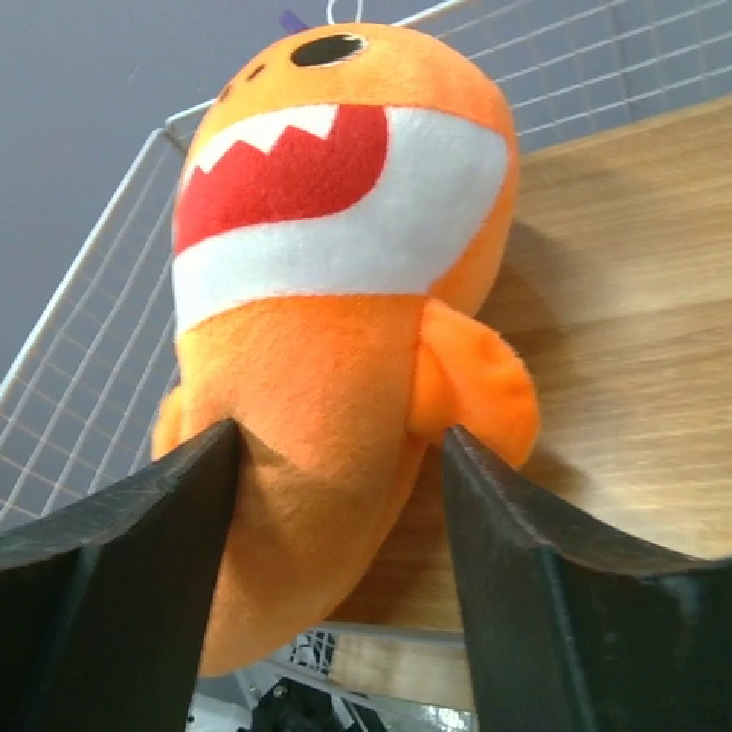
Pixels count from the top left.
Question for the scene: gripper goes 70 millimetres ahead in its facing direction — is the orange shark seen at (351, 174) still beyond it? Answer yes or no.
no
lateral delta fingertips to the orange shark seen at (351, 174)
Measure in mm.
right by 3 millimetres
